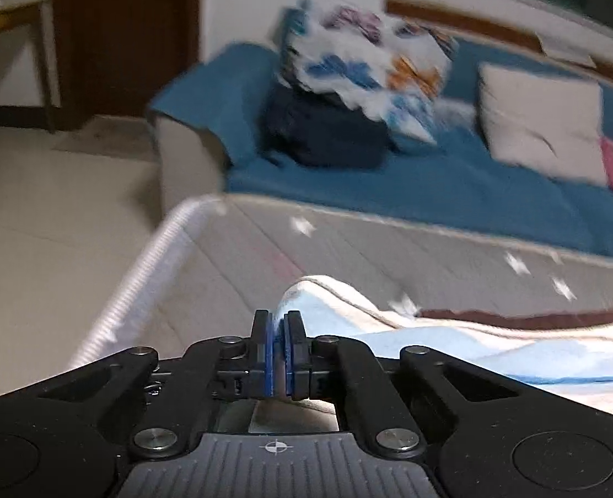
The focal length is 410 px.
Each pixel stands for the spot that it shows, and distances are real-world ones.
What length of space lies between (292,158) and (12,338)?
0.974 m

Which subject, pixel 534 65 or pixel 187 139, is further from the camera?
pixel 534 65

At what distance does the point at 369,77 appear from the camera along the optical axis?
135.2cm

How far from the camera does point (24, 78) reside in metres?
1.755

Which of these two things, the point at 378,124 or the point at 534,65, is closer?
the point at 378,124

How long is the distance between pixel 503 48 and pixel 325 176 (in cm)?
105.1

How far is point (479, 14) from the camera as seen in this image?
1.822 m

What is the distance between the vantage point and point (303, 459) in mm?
61

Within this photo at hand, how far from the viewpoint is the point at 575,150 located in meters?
1.344

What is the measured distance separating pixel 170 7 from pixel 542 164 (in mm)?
1812

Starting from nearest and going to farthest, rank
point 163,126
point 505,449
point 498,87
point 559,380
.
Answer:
point 505,449, point 559,380, point 163,126, point 498,87

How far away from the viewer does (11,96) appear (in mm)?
1824

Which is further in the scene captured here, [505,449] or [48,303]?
[48,303]

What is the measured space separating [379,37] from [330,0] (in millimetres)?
233

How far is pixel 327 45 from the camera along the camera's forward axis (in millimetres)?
1332

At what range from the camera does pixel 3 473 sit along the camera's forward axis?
0.044 m

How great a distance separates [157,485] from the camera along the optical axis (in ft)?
0.171

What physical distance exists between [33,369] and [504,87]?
184.0 centimetres

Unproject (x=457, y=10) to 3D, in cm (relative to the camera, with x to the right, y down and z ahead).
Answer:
(75.1, -112.8, 165.9)

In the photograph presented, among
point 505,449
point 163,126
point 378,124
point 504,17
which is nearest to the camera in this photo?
point 505,449

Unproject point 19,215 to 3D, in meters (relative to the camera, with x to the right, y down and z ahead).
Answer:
(-1.143, -0.116, 1.361)

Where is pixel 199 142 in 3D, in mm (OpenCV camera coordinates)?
(-268, -266, 990)

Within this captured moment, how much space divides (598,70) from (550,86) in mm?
511
